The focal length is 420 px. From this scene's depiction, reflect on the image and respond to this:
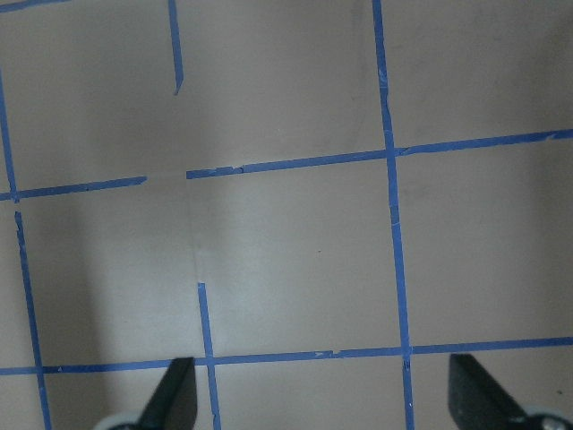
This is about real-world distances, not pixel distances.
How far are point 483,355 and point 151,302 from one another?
414 millimetres

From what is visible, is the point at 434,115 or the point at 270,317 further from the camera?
the point at 270,317

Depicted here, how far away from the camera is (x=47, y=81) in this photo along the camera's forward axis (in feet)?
1.742

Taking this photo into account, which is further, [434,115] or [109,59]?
[109,59]

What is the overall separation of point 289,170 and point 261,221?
0.234 feet

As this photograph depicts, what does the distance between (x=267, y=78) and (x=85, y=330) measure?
0.402 metres

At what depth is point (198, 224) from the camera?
52.3cm

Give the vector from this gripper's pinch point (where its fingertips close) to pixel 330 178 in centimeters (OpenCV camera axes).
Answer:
(3.9, -10.1, 34.1)

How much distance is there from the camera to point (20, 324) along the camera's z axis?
56.0 centimetres

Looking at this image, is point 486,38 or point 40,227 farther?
point 40,227

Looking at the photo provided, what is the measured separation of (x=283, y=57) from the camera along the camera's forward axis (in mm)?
497

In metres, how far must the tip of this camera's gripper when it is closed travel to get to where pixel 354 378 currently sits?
0.390

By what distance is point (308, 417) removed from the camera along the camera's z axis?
52.5 centimetres

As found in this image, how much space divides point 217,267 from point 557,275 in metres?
0.404

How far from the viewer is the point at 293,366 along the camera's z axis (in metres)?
0.523

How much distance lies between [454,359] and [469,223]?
38.2 centimetres

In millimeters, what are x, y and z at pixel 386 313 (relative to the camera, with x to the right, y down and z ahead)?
(119, 119, 505)

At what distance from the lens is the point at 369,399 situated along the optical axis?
20.28 inches

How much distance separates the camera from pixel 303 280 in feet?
1.684

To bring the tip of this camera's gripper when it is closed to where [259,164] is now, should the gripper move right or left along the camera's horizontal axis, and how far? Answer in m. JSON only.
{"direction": "left", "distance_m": 0.047}

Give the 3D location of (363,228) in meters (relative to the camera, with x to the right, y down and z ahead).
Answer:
(0.090, 0.017, 0.501)

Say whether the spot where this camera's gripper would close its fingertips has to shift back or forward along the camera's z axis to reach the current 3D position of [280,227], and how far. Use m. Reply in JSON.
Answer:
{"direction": "forward", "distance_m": 0.352}

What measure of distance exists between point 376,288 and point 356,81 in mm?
247

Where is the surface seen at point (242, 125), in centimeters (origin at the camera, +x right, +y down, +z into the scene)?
(-5.6, -10.9, 50.8)

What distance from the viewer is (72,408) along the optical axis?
0.561 meters
